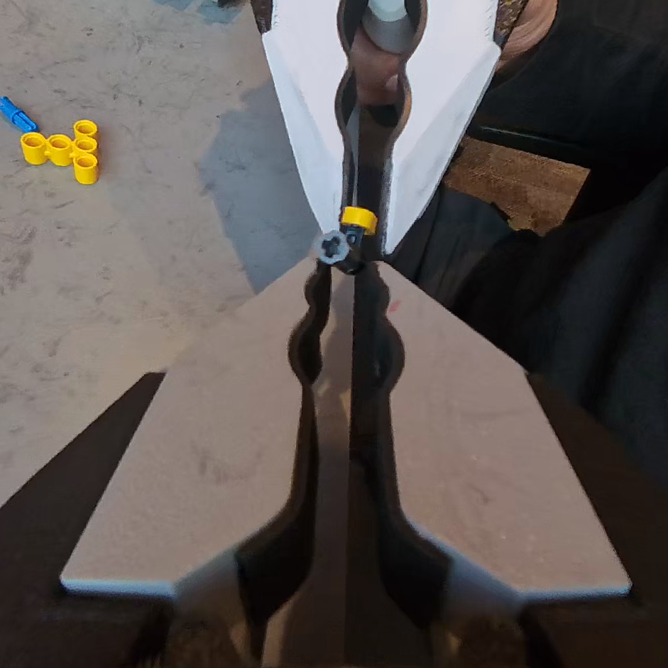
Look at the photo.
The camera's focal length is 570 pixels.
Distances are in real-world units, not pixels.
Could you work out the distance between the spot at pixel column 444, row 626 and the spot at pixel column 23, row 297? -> 15.6 centimeters.
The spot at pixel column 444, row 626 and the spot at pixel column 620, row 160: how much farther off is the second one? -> 30.5 centimeters.
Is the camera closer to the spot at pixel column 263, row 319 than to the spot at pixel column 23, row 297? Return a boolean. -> True
